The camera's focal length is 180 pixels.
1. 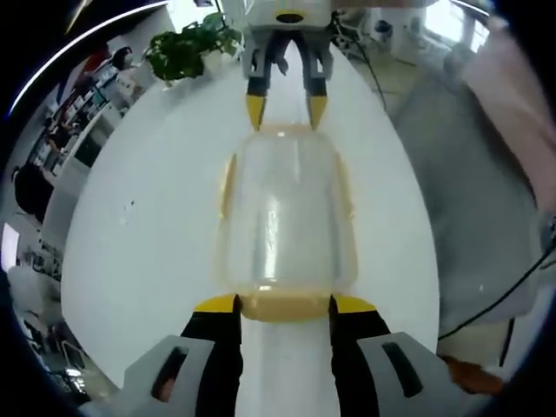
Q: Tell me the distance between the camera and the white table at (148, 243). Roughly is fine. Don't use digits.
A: Twenty-eight centimetres.
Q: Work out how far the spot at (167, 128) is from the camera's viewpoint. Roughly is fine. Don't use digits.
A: Forty-four centimetres.
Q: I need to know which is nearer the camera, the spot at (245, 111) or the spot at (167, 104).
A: The spot at (245, 111).
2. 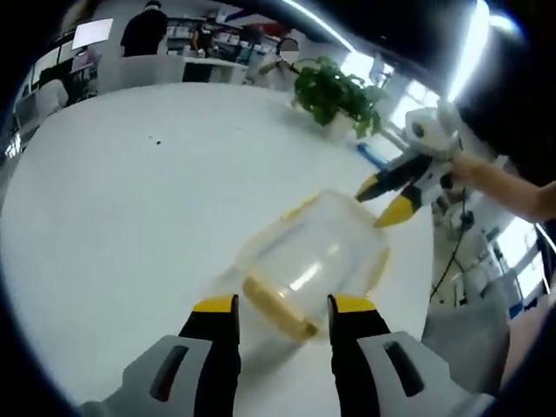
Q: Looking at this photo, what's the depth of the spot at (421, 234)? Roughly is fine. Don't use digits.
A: Forty-four centimetres.
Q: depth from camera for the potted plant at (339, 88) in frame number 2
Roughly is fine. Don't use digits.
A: Forty-nine centimetres.
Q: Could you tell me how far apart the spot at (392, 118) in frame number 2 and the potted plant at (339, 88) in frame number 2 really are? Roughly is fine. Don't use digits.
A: Four hundred fifty-three centimetres.
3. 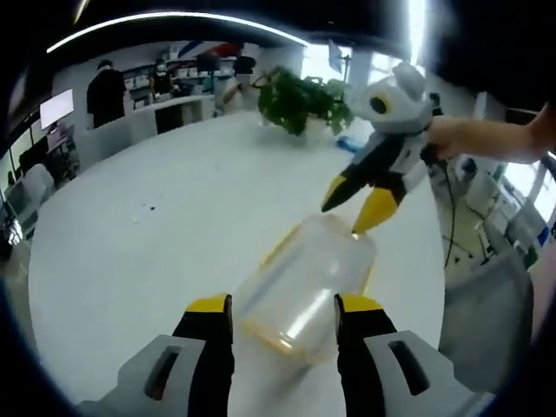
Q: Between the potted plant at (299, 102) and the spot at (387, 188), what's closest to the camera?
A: The spot at (387, 188).
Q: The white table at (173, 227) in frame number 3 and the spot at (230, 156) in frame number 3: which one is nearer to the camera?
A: The white table at (173, 227) in frame number 3.
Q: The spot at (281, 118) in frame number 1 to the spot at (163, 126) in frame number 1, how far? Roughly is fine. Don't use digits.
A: Thirty-nine centimetres.
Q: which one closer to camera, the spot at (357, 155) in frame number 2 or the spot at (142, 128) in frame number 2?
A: The spot at (142, 128) in frame number 2.
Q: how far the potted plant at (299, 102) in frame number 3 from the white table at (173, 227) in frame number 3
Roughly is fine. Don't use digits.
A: Fifty-two centimetres.
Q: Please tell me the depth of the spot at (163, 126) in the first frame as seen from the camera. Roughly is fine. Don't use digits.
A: Forty-six centimetres.
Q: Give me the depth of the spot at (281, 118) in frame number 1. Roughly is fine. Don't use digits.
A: Thirty-six centimetres.
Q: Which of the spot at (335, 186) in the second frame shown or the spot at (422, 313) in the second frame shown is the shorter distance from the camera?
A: The spot at (422, 313) in the second frame shown.
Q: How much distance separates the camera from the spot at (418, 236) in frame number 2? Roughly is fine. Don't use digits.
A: Forty-two centimetres.
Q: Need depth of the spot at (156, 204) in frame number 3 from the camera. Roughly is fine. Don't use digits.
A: Thirty-four centimetres.
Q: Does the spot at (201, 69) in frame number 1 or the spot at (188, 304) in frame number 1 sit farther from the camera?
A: The spot at (201, 69) in frame number 1.
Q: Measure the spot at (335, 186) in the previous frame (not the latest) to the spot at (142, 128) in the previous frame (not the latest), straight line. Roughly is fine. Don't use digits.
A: Forty-eight centimetres.
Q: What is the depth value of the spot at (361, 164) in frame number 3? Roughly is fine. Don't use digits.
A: Twenty centimetres.
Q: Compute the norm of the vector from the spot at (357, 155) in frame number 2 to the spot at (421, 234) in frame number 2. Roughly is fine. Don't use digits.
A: Thirty-eight centimetres.
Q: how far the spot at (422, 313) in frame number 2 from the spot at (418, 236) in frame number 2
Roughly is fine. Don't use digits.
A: Twenty-five centimetres.
